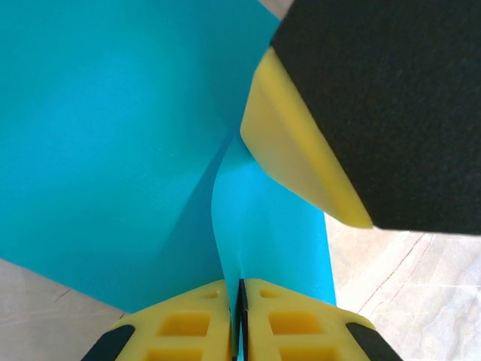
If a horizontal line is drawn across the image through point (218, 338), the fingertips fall above it.
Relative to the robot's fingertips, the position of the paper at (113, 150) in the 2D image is higher.
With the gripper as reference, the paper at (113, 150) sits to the left.
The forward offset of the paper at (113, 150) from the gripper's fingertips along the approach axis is 6 millimetres.
